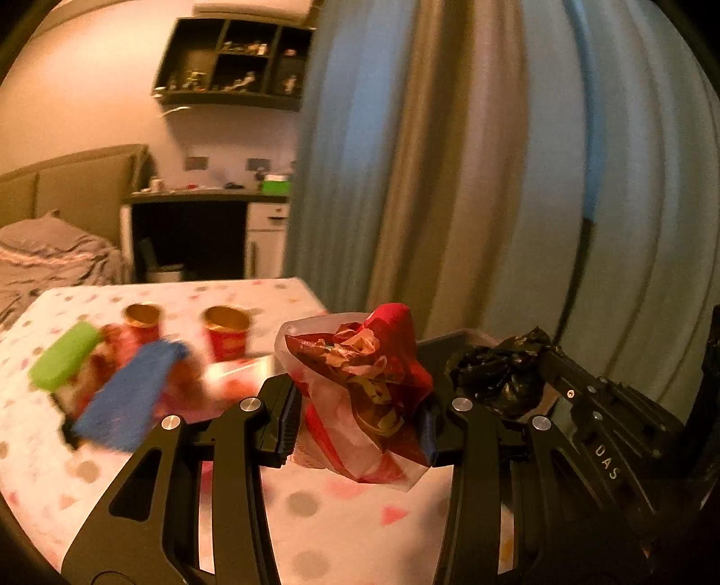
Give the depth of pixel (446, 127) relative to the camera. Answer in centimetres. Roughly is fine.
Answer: 47 centimetres
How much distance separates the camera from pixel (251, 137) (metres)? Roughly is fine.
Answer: 1.61 metres
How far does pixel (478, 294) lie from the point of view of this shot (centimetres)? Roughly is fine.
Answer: 50 centimetres
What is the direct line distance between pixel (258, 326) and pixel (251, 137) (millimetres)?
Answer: 1689 millimetres
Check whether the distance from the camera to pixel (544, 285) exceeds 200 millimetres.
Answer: Yep
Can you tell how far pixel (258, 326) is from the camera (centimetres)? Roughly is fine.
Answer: 48 centimetres
